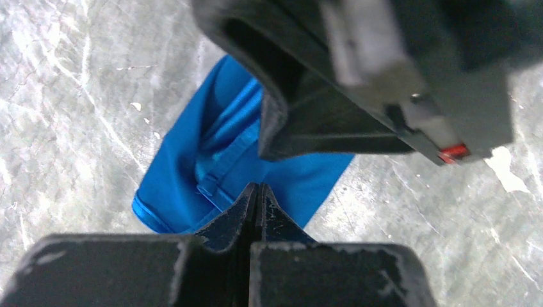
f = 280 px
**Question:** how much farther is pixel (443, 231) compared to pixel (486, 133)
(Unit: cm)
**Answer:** 10.5

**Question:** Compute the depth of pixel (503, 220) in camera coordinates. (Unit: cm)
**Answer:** 16.9

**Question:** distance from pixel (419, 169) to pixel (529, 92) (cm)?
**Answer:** 7.4

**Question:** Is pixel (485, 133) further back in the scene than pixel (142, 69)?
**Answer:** nope

